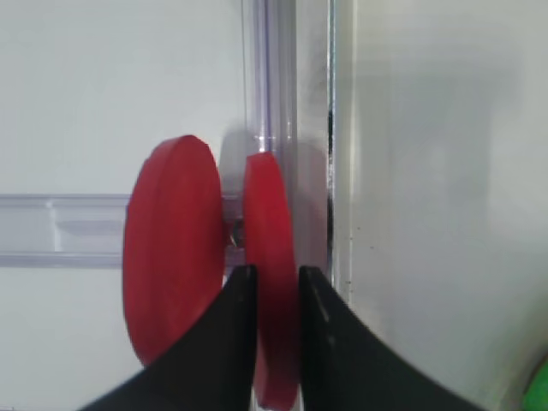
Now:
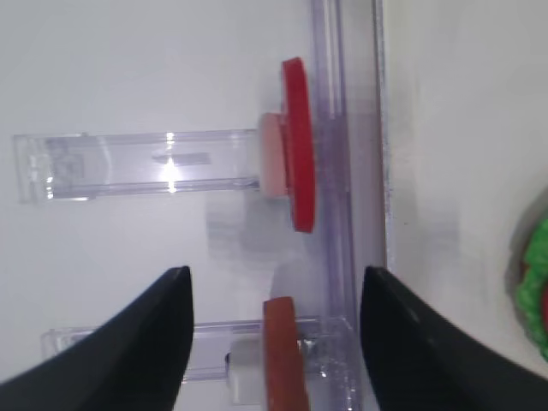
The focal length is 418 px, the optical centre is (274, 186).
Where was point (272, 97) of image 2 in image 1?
hidden
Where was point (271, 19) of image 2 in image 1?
[197, 57]
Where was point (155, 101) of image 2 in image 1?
[57, 156]
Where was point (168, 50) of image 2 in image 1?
[72, 94]
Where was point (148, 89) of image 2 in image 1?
[49, 141]
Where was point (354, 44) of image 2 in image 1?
[305, 93]
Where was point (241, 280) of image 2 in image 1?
hidden
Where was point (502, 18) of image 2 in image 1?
[518, 61]
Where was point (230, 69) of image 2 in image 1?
[147, 120]
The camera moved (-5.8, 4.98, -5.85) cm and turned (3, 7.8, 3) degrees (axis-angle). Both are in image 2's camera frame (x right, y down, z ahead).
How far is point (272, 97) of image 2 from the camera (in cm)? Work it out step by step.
In image 1: hidden, so can't triangulate
Depth by eye ~ 24.0 cm
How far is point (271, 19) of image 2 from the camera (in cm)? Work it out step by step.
In image 1: (197, 57)
Lens distortion: small
With the camera's turn undone = (197, 57) rotated by (-3, -7.8, -3) degrees = (132, 82)
Parallax in x = 132 - 271 = -139 px
Pixels from centre = 132 - 274 = -142 px
Depth = (focal length * move right - pixels from centre * move ahead) / parallax = (418 * (-5.8) - (-142) * (-5.85)) / (-139) = (-2424.4 - 830.7) / (-139) = -3255.1 / (-139) = 23.4 cm
